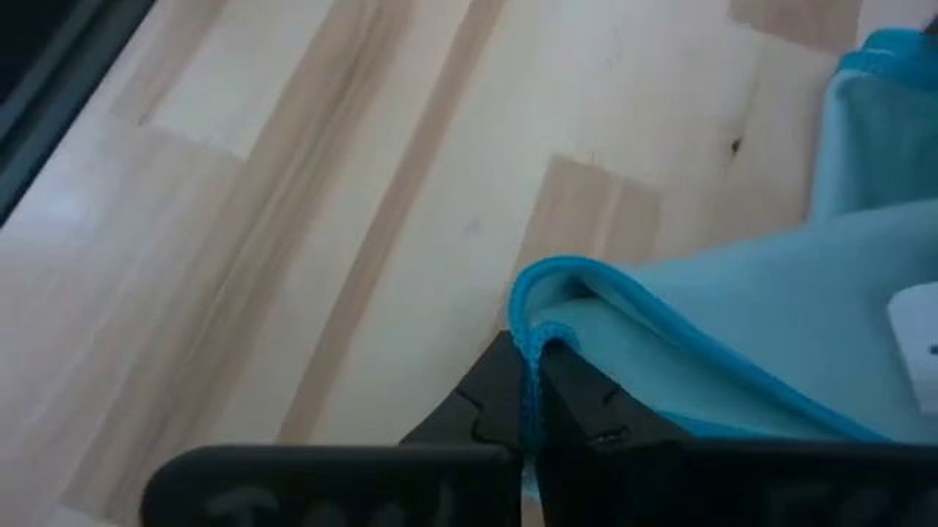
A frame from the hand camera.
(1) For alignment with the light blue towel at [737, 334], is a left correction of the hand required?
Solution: no
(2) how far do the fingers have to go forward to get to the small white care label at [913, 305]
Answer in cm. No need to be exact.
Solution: 2 cm
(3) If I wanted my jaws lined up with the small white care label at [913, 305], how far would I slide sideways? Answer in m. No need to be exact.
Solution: 0.11 m to the right
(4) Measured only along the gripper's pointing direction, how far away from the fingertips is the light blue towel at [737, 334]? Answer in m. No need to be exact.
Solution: 0.02 m
